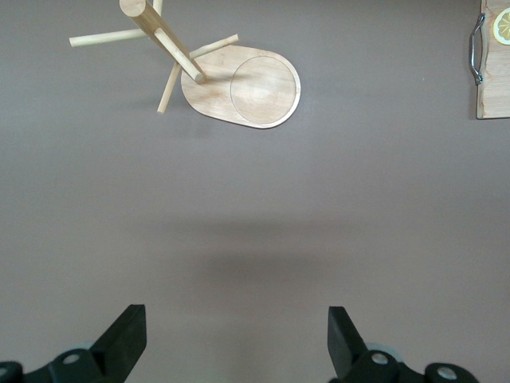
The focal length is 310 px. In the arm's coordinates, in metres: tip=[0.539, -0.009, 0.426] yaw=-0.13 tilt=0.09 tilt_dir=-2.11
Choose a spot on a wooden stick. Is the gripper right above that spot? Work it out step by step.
Wooden stick: at (133, 33)
Where the gripper would land: (260, 189)
Offset right in the image ≈ -0.129 m
Offset up in the image ≈ 0.209 m
Image right, in the arm's axes = (cos(yaw), sin(yaw)) = (cos(-0.13), sin(-0.13)) = (0.992, -0.130)
Image up, in the arm's axes = (-sin(yaw), cos(yaw)) = (0.130, 0.992)
Move = offset right × image right + offset up × image up = -0.129 × (0.992, -0.130) + 0.209 × (0.130, 0.992) = (-0.101, 0.224) m
New position = tip + move = (0.539, -0.009) + (-0.101, 0.224) = (0.438, 0.215) m
Length of the move = √((-0.101)² + 0.224²) = 0.246 m
Lined up (within 0.02 m)? 0.246 ≥ 0.02, so no
